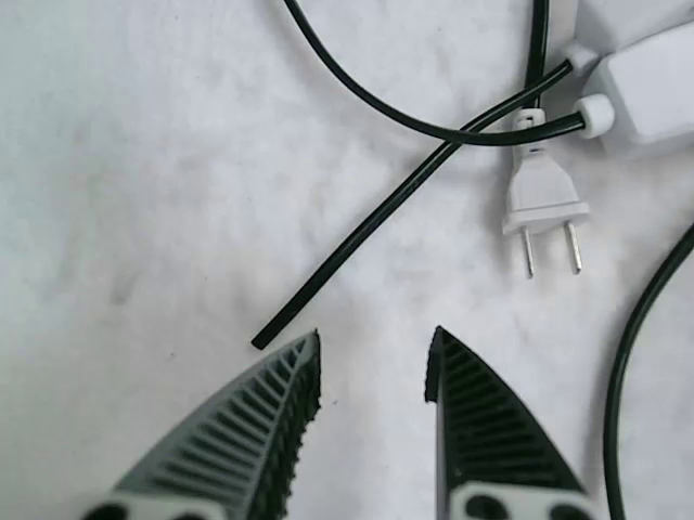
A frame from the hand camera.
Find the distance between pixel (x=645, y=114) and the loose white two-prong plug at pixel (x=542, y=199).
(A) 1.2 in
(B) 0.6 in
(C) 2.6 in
A
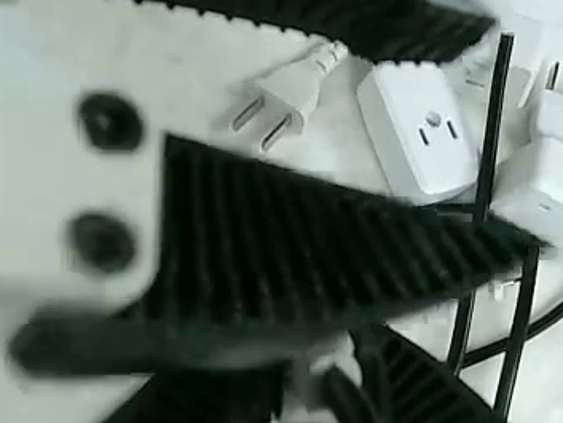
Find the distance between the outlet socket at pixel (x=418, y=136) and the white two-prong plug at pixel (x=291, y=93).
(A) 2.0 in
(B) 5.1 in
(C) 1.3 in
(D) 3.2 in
A
